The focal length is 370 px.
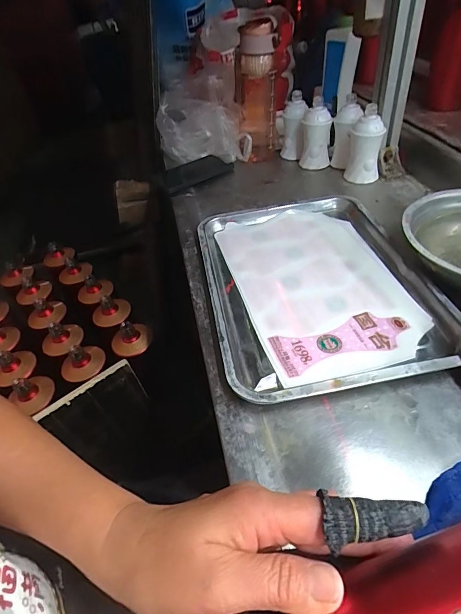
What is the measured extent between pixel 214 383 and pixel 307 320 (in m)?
0.135

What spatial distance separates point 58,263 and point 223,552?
0.895 metres

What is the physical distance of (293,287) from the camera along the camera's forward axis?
465 millimetres

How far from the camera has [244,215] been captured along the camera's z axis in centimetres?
57.9

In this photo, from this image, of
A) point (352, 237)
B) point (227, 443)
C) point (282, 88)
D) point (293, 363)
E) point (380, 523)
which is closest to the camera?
point (380, 523)

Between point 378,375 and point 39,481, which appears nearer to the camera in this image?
point 39,481

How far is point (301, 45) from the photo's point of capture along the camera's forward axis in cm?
106.4

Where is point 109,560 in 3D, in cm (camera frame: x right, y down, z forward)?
(-6.1, 12.8, 18.4)

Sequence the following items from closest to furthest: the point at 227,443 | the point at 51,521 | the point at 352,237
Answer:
the point at 51,521, the point at 227,443, the point at 352,237

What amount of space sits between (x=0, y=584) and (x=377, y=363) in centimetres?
33.6

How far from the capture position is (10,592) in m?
0.202

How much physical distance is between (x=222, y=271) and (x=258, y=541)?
1.177 ft

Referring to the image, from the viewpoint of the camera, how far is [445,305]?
401 millimetres

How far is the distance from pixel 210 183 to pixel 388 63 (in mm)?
351

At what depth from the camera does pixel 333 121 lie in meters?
0.670

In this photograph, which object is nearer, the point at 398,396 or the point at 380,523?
the point at 380,523

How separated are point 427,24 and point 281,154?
385 mm

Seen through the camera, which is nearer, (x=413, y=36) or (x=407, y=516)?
(x=407, y=516)

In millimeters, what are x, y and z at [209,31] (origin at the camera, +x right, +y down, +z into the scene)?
(-52, -678, 896)

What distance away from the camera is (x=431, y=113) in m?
0.793

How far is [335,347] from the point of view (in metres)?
0.390

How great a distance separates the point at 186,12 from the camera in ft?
2.708

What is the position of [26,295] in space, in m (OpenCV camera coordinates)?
(-0.468, -0.026, 0.837)
